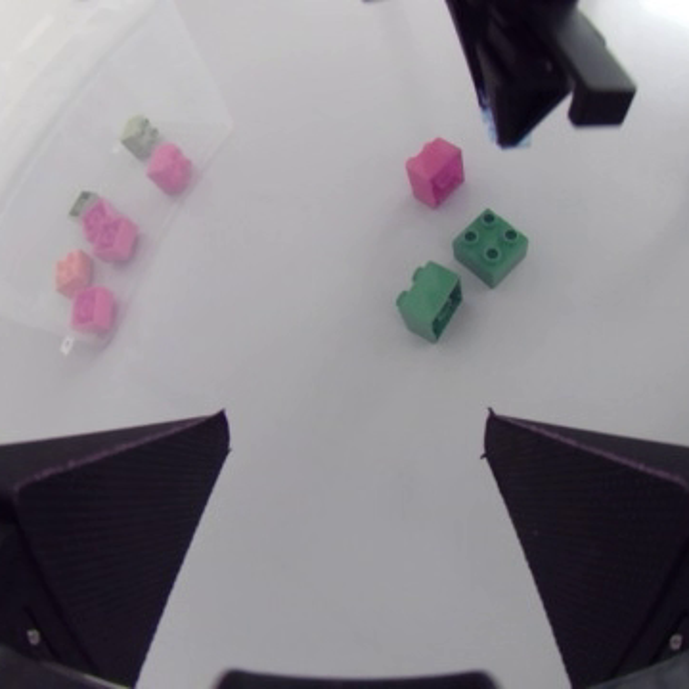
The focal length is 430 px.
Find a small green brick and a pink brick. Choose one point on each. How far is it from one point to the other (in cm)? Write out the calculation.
Small green brick: pixel (490, 245), depth ≈ 22.6 cm
Pink brick: pixel (435, 169), depth ≈ 24.4 cm
Offset in the image plane ≈ 5.5 cm
Depth offset = 24.4 − 22.6 = 1.8 cm
Total distance = √(offset in the image plane² + depth offset²) = √(5.5² + 1.8²) = 5.8 cm
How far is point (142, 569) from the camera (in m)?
0.062
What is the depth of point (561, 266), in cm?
23.3
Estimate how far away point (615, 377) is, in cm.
20.3
